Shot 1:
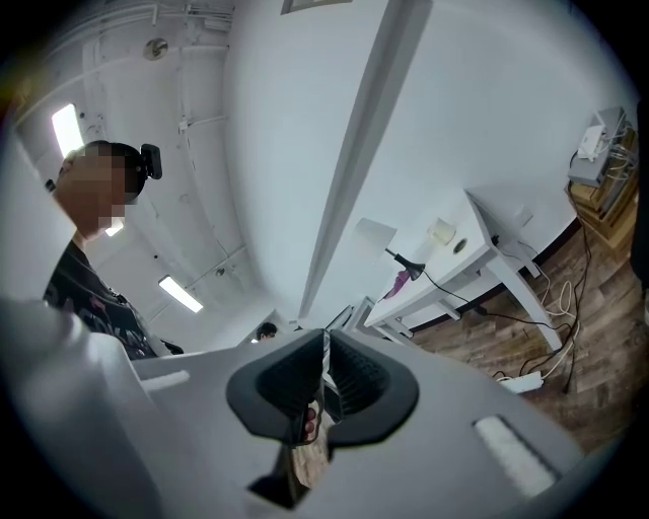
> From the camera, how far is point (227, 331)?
3.03 m
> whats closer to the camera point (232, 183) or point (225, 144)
Point (225, 144)
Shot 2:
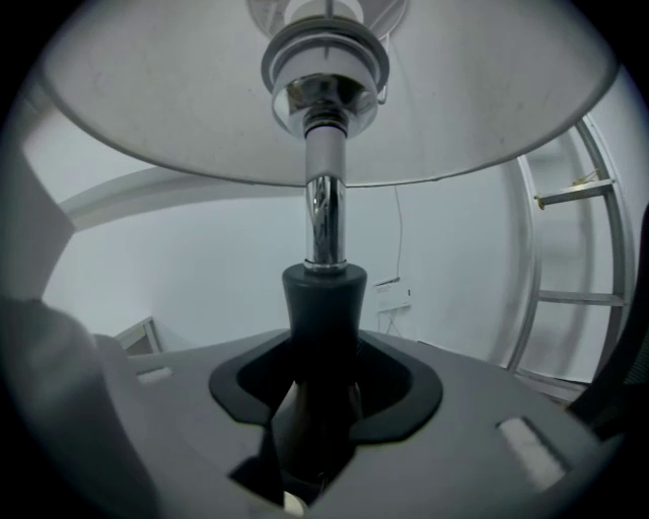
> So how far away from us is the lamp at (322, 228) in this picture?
0.08 m
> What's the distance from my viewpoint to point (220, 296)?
0.65 m
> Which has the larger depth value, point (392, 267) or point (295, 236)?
Point (392, 267)
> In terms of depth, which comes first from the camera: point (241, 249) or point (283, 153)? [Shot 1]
Point (283, 153)
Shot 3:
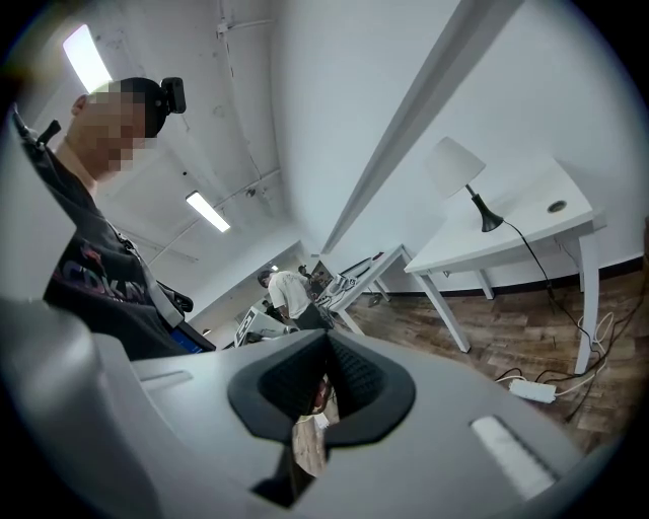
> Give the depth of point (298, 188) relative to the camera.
2.40 m
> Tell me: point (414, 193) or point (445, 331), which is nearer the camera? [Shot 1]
Point (414, 193)
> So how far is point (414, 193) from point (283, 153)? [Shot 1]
1.00 m
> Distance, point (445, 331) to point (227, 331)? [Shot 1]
4.08 m
